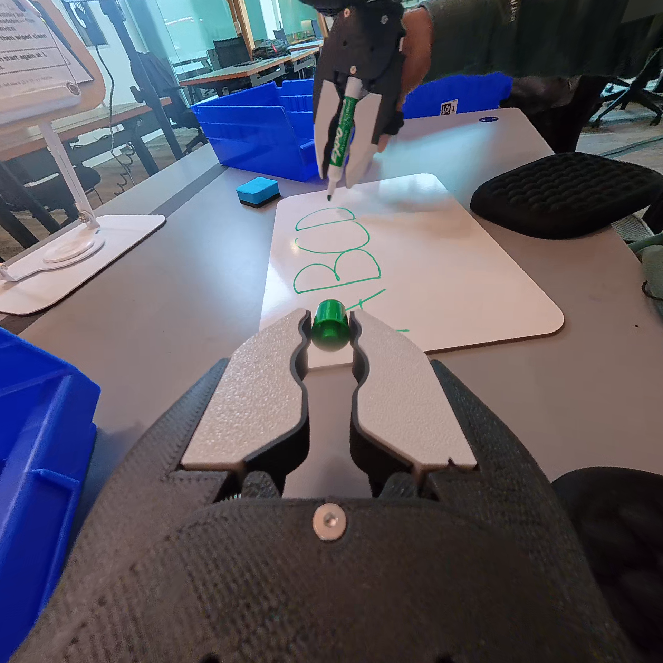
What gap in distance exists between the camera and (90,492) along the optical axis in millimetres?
165

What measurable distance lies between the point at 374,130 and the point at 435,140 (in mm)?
296

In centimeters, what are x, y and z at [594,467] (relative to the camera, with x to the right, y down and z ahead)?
(12.8, 6.6, 13.5)

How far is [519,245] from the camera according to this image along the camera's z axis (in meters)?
0.266

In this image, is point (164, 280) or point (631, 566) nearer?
point (631, 566)

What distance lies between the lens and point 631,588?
9.8 centimetres

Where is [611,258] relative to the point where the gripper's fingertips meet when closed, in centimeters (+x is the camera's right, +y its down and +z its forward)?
(23.9, -5.4, 9.2)

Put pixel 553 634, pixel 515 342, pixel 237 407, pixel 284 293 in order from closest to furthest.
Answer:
pixel 553 634
pixel 237 407
pixel 515 342
pixel 284 293

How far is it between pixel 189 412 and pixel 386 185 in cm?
42.0

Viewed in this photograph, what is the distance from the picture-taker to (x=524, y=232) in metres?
0.276

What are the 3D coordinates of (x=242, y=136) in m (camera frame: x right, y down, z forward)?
(-0.154, -0.340, 0.484)

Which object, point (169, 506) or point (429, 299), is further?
point (429, 299)

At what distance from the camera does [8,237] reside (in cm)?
236.6

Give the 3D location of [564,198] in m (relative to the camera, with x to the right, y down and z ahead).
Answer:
(0.229, -0.131, 0.274)

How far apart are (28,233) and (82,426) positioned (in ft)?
6.928

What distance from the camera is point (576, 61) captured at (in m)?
0.293

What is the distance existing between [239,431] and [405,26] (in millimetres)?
367

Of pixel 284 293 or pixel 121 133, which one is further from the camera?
pixel 121 133

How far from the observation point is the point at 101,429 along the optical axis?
7.63 inches

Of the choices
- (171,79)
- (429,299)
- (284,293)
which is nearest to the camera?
(429,299)

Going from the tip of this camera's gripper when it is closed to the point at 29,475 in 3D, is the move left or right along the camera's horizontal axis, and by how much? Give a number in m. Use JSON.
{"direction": "left", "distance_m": 0.133}

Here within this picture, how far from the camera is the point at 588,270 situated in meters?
0.231

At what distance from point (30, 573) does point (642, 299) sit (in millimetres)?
380

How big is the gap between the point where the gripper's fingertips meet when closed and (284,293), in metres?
0.132

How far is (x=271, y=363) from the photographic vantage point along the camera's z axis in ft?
0.303

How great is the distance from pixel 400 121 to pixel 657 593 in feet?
1.247

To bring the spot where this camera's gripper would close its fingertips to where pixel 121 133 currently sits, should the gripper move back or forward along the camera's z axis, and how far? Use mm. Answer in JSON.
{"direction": "forward", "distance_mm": 1535}
